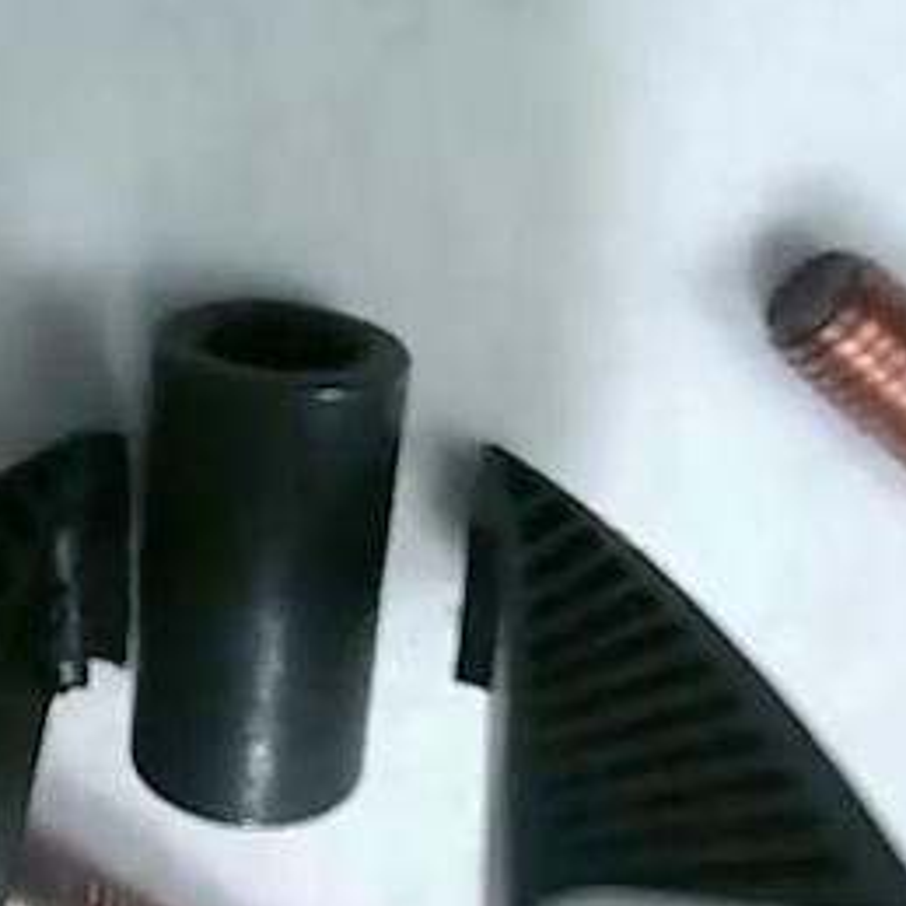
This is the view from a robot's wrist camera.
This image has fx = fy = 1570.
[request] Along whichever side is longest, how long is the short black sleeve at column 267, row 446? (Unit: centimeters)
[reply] Approx. 3.6 cm
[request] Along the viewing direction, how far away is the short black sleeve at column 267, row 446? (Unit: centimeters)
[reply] Approx. 9.9 cm
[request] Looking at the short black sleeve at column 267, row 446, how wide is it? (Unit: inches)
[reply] Approx. 0.7 in
